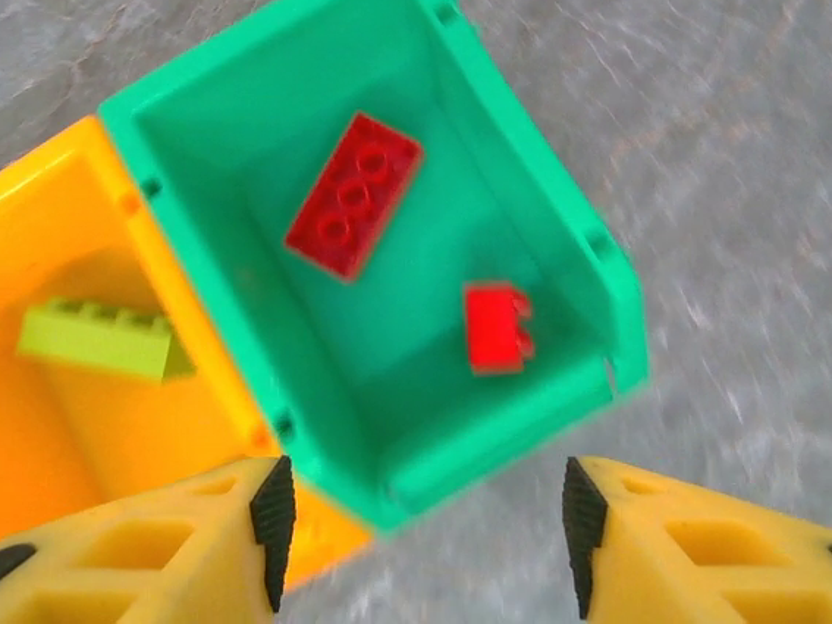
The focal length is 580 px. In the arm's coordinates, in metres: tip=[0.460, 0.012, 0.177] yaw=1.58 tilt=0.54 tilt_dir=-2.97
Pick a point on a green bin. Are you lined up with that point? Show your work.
Green bin: at (436, 376)
Where the gripper would land: (462, 377)
Offset right in the image ≈ -0.011 m
Offset up in the image ≈ 0.000 m
Image right, in the arm's axes = (cos(yaw), sin(yaw)) = (cos(1.58), sin(1.58)) = (-0.009, 1.000)
Image up, in the arm's axes = (-sin(yaw), cos(yaw)) = (-1.000, -0.009)
Move = offset right * image right + offset up * image up = -0.011 * (-0.009, 1.000) + 0.000 * (-1.000, -0.009) = (0.000, -0.011) m
Goal = tip + move = (0.460, 0.012) + (0.000, -0.011) = (0.460, 0.001) m
Length of the move = sqrt(0.000^2 + (-0.011)^2) = 0.011 m
Lined up (within 0.02 m)? 0.011 < 0.02, so yes
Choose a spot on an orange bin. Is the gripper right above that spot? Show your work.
Orange bin: at (40, 234)
Where the gripper would land: (462, 377)
Offset right in the image ≈ -0.160 m
Offset up in the image ≈ 0.057 m
Image right, in the arm's axes = (cos(yaw), sin(yaw)) = (cos(1.58), sin(1.58)) = (-0.009, 1.000)
Image up, in the arm's axes = (-sin(yaw), cos(yaw)) = (-1.000, -0.009)
Move = offset right * image right + offset up * image up = -0.160 * (-0.009, 1.000) + 0.057 * (-1.000, -0.009) = (-0.056, -0.161) m
Goal = tip + move = (0.460, 0.012) + (-0.056, -0.161) = (0.404, -0.149) m
Length of the move = sqrt((-0.056)^2 + (-0.161)^2) = 0.170 m
Lined up (within 0.02 m)? 0.170 >= 0.02, so no
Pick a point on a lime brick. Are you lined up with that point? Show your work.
Lime brick: at (96, 335)
Where the gripper would land: (462, 377)
Offset right in the image ≈ -0.146 m
Offset up in the image ≈ 0.018 m
Image right, in the arm's axes = (cos(yaw), sin(yaw)) = (cos(1.58), sin(1.58)) = (-0.009, 1.000)
Image up, in the arm's axes = (-sin(yaw), cos(yaw)) = (-1.000, -0.009)
Move = offset right * image right + offset up * image up = -0.146 * (-0.009, 1.000) + 0.018 * (-1.000, -0.009) = (-0.017, -0.146) m
Goal = tip + move = (0.460, 0.012) + (-0.017, -0.146) = (0.443, -0.134) m
Length of the move = sqrt((-0.017)^2 + (-0.146)^2) = 0.147 m
Lined up (within 0.02 m)? 0.147 >= 0.02, so no
